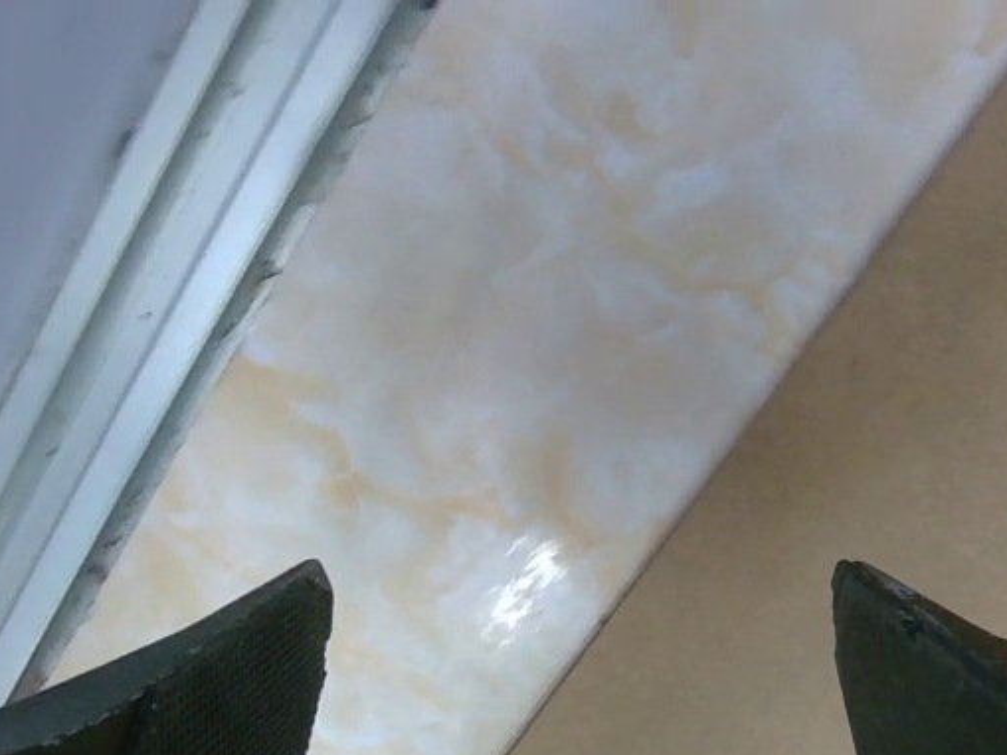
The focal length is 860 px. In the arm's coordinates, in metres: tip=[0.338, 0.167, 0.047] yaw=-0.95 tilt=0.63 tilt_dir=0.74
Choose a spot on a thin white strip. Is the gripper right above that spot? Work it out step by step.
Thin white strip: at (198, 44)
Going straight down, the gripper lands at: (593, 533)
Error right in the image ≈ -0.077 m
Error up in the image ≈ 0.095 m
Image right, in the arm's axes = (cos(yaw), sin(yaw)) = (cos(-0.95), sin(-0.95)) = (0.582, -0.813)
Image up, in the arm's axes = (-sin(yaw), cos(yaw)) = (0.813, 0.582)
Move = error right × image right + error up × image up = -0.077 × (0.582, -0.813) + 0.095 × (0.813, 0.582) = (0.032, 0.118) m
New position = tip + move = (0.338, 0.167) + (0.032, 0.118) = (0.370, 0.285) m
Length of the move = √(0.032² + 0.118²) = 0.122 m
Lined up (within 0.02 m)? 0.122 ≥ 0.02, so no
